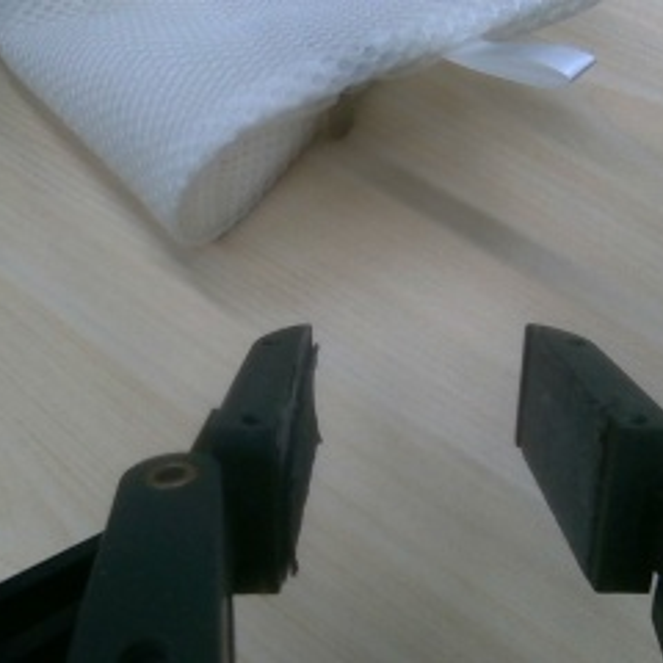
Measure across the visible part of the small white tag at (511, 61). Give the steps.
Actual size ≈ 4.1 cm
Endpoints: (446, 55), (583, 69)
Apparent size = √((583 - 446)² + (69 - 55)²) = 138 px
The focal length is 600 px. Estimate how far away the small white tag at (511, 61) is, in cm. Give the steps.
Distance from the camera = focal length · actual size / apparent size = 600 · 4.1 / 138 = 17.8 cm
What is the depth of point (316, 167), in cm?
18.8
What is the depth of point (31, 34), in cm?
20.6
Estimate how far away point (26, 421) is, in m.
0.164
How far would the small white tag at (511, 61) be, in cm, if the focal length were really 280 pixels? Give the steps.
Distance from the camera = focal length · actual size / apparent size = 280 · 4.1 / 138 = 8.3 cm
